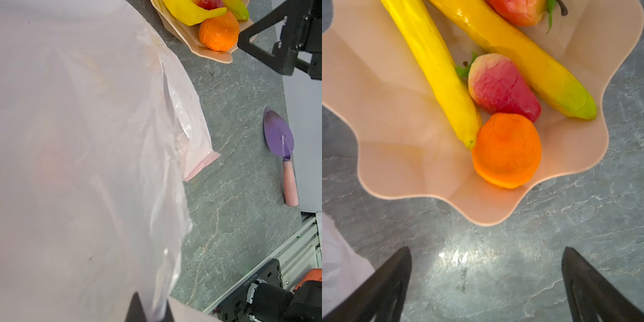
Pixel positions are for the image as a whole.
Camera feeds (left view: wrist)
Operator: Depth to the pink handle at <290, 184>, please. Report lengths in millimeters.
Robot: Looks like 573 millimeters.
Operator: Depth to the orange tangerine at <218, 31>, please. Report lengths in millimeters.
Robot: Looks like 345 millimeters.
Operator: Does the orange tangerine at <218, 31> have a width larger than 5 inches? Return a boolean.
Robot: false
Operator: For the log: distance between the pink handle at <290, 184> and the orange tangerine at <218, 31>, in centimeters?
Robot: ~39.0 centimeters
